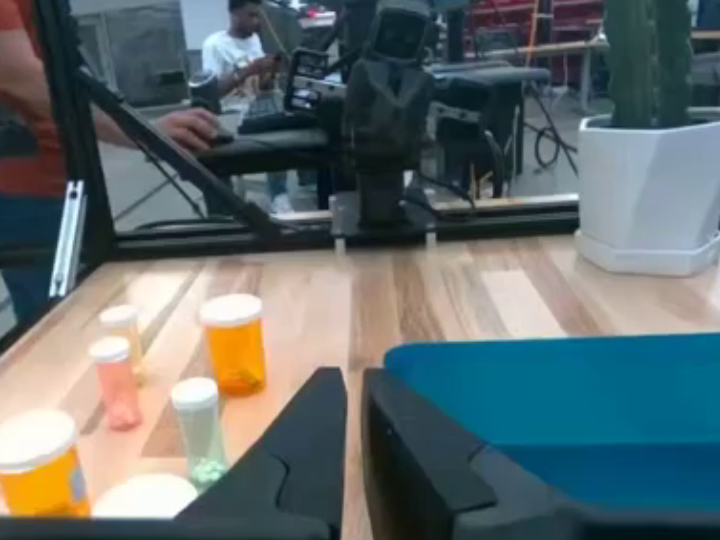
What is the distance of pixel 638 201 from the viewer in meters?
0.58

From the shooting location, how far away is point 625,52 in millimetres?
581

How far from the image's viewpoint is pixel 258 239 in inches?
26.66

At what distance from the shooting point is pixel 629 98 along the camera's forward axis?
592 mm

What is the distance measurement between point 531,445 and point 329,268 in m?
0.29

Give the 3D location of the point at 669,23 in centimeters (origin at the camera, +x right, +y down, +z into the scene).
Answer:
(25.8, -20.8, 55.7)

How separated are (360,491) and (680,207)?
567mm

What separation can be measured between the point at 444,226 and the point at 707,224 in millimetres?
238

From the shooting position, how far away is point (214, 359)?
1.370 feet

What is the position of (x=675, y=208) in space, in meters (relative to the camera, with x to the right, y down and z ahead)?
(0.274, -0.053, 0.579)

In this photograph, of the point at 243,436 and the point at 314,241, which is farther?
the point at 314,241

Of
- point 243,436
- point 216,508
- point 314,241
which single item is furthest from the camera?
point 314,241

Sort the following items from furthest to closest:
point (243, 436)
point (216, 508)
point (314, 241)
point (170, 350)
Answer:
point (314, 241) > point (170, 350) > point (243, 436) > point (216, 508)

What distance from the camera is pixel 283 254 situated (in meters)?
0.65

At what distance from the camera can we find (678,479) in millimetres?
339

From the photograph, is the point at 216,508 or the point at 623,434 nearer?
the point at 216,508

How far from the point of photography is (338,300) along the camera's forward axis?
543 millimetres

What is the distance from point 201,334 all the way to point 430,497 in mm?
450

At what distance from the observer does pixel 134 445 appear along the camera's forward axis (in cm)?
36.3

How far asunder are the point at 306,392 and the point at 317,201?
0.70 metres

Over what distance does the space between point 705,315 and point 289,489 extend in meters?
0.51

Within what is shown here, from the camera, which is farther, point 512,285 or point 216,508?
point 512,285

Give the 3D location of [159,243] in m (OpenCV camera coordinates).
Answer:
(-0.232, -0.031, 0.690)
